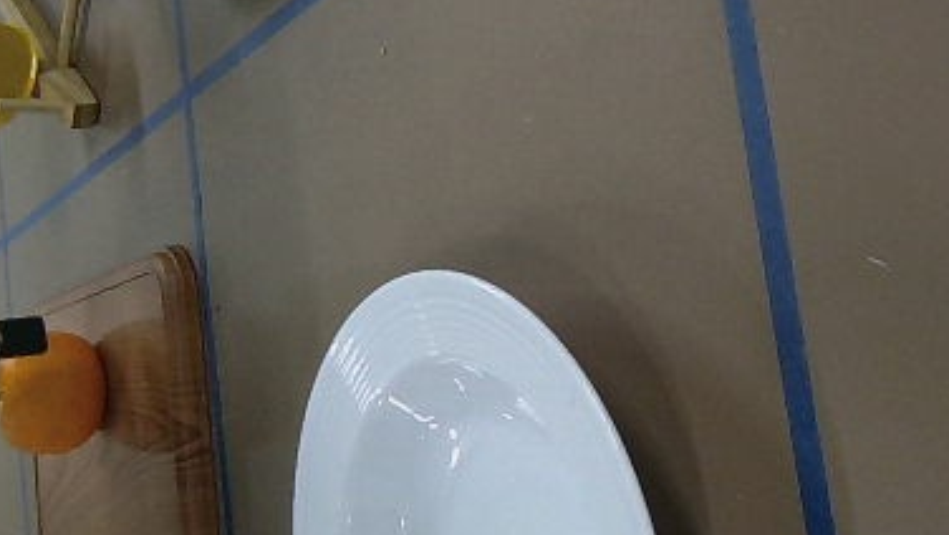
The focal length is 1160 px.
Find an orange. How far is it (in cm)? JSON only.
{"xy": [51, 392], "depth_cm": 70.0}
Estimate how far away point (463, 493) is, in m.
0.430
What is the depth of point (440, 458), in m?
0.434
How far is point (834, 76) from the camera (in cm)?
30.8
